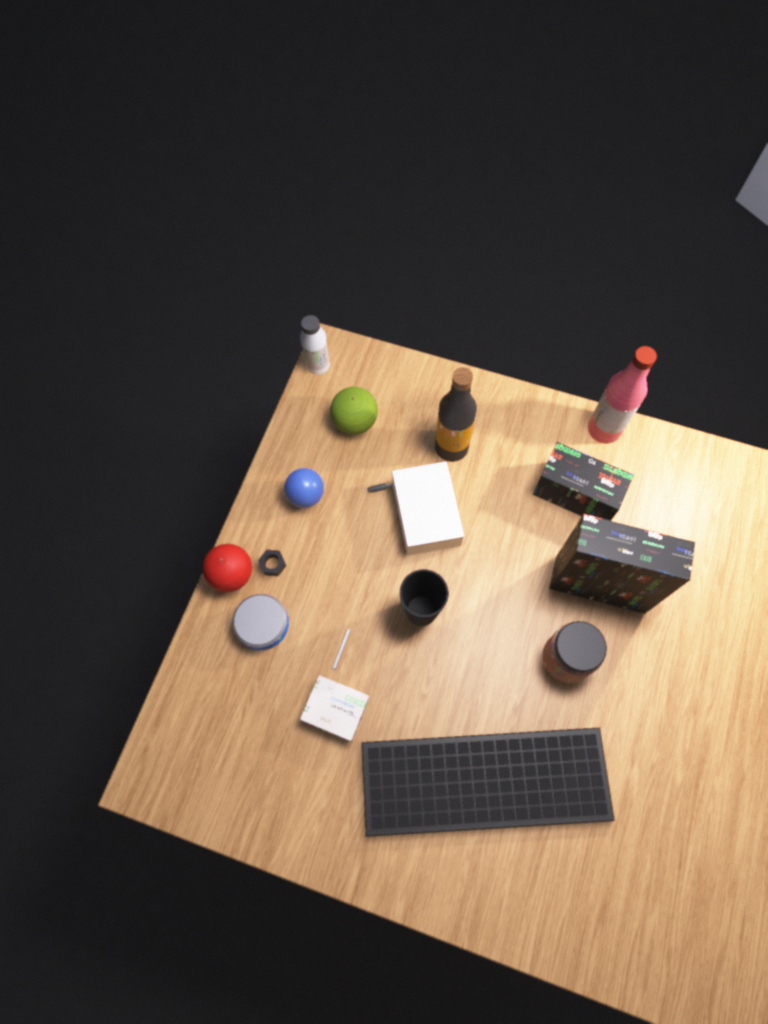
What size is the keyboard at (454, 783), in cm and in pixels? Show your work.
Actual size ~ 35.5 cm
Edges: (364, 789), (607, 774)
Size in pixels = sqrt((607 - 364)**2 + (789 - 774)**2) = 243 px
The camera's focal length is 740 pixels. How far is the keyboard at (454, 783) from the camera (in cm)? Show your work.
Depth = focal length * actual size / size in pixels = 740 * 35.5 / 243 = 108.1 cm
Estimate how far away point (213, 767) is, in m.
1.109
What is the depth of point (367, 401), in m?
1.250
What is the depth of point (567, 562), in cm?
107.0
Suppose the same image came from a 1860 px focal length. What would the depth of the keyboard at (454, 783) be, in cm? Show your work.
Depth = focal length * actual size / size in pixels = 1860 * 35.5 / 243 = 271.7 cm
